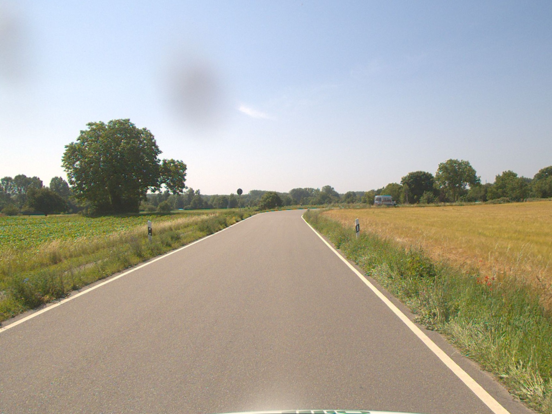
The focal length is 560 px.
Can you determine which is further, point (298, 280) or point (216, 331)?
point (298, 280)

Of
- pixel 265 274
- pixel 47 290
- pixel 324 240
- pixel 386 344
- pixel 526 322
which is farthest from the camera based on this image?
pixel 324 240

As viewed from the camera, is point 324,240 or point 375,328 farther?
point 324,240

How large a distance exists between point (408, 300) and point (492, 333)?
306 centimetres

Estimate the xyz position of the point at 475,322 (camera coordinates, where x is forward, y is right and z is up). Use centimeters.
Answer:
(645, 234, -129)

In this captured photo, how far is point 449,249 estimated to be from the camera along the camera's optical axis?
14.7m

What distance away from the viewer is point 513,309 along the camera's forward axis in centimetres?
599

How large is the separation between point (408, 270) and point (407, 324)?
2.60m

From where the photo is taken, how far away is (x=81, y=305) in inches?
363

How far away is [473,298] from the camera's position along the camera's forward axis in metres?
7.41

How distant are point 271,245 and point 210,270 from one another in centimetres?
805

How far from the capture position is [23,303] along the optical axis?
8.91 m

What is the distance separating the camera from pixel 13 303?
8881 mm

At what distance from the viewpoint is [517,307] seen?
6.04m

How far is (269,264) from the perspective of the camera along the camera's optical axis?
14607mm

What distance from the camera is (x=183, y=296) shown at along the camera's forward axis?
31.6 feet

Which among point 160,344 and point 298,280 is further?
point 298,280

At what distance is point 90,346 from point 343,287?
5.26 metres

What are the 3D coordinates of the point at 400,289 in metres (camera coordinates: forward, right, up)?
(9.44, 2.13, -1.34)

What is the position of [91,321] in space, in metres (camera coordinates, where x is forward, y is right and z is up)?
(7.83, -2.55, -1.52)

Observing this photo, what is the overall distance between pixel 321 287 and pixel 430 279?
2.25 meters

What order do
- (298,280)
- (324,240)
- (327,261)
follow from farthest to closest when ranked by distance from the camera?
(324,240)
(327,261)
(298,280)

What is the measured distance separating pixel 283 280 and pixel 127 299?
3265 mm
